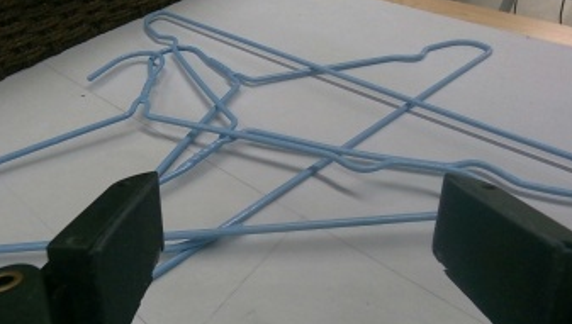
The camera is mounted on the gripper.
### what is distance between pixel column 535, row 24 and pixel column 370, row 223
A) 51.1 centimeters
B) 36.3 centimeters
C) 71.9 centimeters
B)

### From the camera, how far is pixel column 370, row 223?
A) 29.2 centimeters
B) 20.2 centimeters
B)

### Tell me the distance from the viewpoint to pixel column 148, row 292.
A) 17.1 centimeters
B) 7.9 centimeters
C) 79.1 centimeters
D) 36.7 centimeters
A)

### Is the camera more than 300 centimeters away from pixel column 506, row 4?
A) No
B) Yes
A)

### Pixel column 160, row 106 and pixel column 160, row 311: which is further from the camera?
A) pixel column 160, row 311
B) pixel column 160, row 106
B)

